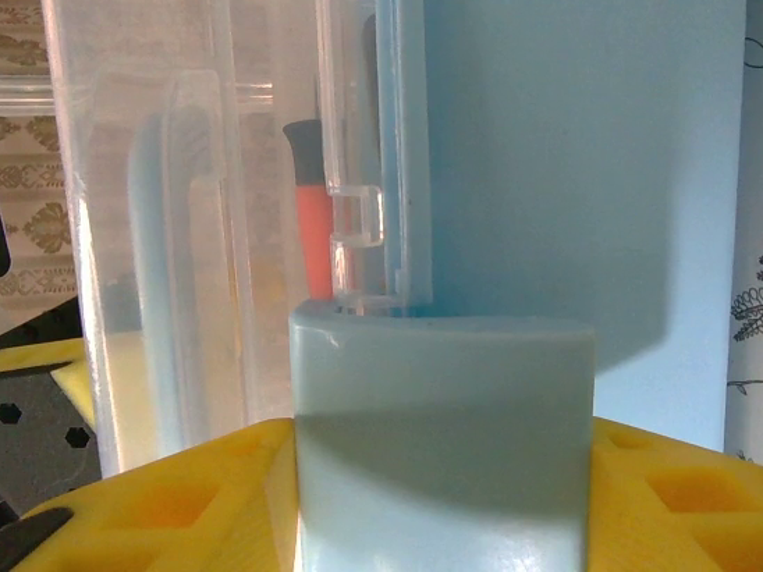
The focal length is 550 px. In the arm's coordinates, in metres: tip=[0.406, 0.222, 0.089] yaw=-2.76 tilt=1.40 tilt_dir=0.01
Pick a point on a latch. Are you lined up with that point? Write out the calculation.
Latch: pixel (444, 433)
Where the gripper would land if lowered vertically: (692, 417)
Gap right in the image ≈ 0.014 m (measured parallel to the ground, though from here the point appears left of the landing spot)
Gap up in the image ≈ 0.009 m (measured parallel to the ground, though from here the point appears below the landing spot)
Image right, in the arm's axes = (cos(yaw), sin(yaw)) = (cos(-2.76), sin(-2.76)) = (-0.928, -0.372)
Image up, in the arm's axes = (-sin(yaw), cos(yaw)) = (0.372, -0.928)
Move = gap right × image right + gap up × image up = 0.014 × (-0.928, -0.372) + 0.009 × (0.372, -0.928) = (-0.010, -0.014) m
Goal = tip + move = (0.406, 0.222) + (-0.010, -0.014) = (0.396, 0.208) m
Distance to move = √((-0.010)² + (-0.014)²) = 0.017 m
Lined up (within 0.02 m)? 0.017 < 0.02, so yes
